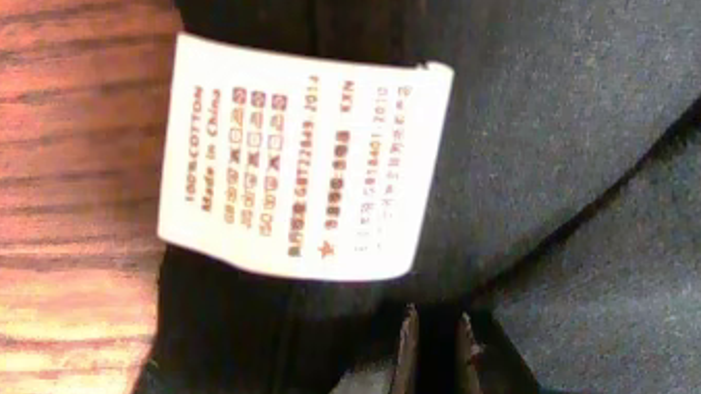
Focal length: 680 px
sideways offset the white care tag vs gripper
Just about 1.4 centimeters to the left.

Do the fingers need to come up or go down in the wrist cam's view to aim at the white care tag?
Camera frame says up.

